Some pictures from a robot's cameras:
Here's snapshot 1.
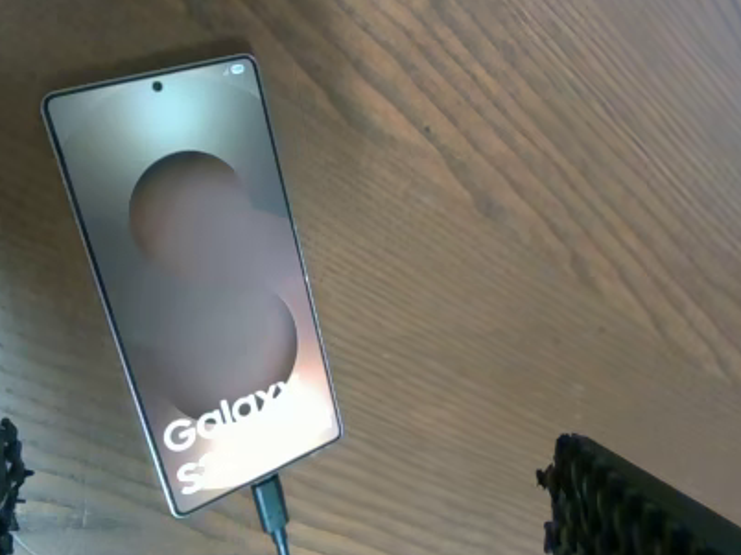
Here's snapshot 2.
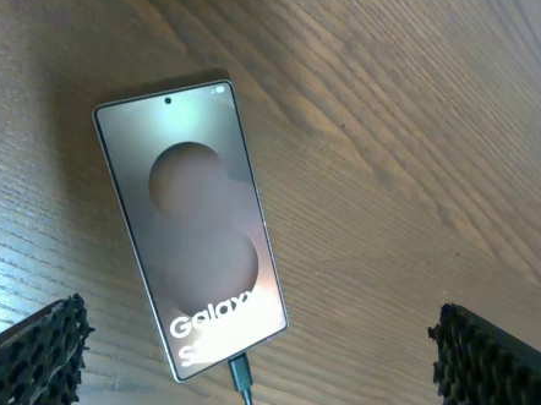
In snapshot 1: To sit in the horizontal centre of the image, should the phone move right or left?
right
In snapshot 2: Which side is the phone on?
left
